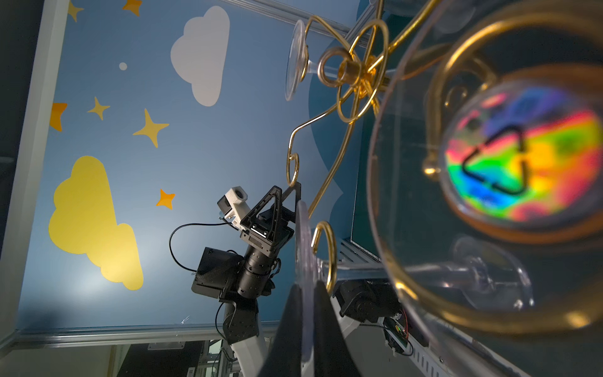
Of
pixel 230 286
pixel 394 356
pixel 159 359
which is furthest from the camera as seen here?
pixel 159 359

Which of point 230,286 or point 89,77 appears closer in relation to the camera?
point 230,286

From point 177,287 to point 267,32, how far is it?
0.855 metres

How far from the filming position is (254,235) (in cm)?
33.4

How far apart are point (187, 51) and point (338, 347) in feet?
2.754

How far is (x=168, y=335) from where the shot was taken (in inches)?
25.25

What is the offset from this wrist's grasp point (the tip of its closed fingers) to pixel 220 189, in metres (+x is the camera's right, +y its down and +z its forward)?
(-0.276, 0.005, 0.611)

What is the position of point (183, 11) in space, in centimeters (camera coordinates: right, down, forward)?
(-38.7, -48.3, 68.0)

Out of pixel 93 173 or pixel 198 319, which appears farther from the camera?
pixel 198 319

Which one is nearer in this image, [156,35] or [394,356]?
[394,356]

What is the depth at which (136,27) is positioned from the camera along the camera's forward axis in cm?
64.7

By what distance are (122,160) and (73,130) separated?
0.143 m

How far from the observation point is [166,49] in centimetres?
66.8

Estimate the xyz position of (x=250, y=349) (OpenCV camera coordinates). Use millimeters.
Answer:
(-102, 322, 410)

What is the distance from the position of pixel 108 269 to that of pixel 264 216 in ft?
2.022

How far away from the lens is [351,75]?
0.361 feet

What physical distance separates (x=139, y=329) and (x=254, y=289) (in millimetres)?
530

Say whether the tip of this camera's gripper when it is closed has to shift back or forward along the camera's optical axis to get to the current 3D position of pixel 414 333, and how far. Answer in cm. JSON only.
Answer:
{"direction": "forward", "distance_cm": 34.3}

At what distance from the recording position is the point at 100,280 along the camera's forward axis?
2.037ft

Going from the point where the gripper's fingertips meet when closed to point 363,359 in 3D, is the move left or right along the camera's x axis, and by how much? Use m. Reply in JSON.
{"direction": "right", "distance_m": 0.169}

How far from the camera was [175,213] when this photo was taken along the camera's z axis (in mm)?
672

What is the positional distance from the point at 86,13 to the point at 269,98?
0.565 m

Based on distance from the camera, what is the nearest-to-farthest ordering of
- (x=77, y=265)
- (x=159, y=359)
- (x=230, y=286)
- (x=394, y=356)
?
1. (x=230, y=286)
2. (x=394, y=356)
3. (x=77, y=265)
4. (x=159, y=359)

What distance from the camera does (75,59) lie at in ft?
1.997

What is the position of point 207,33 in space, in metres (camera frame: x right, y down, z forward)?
(-0.319, -0.428, 0.698)

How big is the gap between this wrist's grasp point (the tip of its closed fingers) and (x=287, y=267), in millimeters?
725

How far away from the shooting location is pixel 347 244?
0.762 m
